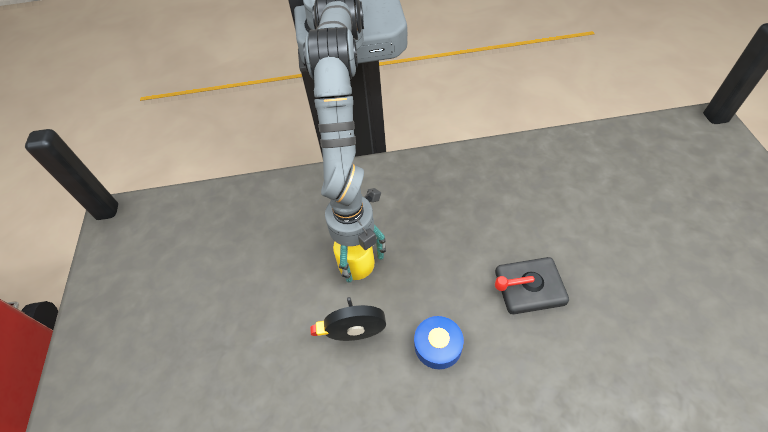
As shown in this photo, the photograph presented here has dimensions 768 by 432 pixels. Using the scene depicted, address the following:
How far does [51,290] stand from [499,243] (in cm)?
201.9

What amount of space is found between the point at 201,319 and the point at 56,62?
114.76 inches

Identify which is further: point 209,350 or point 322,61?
point 209,350

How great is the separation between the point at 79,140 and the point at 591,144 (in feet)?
8.73

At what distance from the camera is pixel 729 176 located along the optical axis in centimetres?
123.7

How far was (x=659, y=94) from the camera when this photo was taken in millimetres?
2570

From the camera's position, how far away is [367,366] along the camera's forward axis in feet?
3.31

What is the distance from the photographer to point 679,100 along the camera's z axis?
2.53 meters

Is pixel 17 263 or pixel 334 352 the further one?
pixel 17 263

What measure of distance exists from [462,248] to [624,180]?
489 mm

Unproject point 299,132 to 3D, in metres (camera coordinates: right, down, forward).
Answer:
(-0.464, -0.458, 2.570)

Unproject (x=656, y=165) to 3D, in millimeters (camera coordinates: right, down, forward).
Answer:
(741, -137, 1273)

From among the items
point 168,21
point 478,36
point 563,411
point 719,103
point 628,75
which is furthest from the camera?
point 168,21

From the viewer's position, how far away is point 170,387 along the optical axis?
3.306ft

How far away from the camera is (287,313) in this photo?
3.575 feet

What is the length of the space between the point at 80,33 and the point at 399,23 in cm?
303.8

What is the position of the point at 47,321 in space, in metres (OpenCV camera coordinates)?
(-1.380, 0.433, 1.920)

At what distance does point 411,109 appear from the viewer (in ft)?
8.60

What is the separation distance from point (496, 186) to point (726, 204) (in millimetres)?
572

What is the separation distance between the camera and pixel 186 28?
10.548 feet

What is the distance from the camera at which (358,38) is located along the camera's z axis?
3.659ft

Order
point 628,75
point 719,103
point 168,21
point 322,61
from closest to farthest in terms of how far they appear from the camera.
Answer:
point 322,61, point 719,103, point 628,75, point 168,21

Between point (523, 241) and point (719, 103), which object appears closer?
point (523, 241)
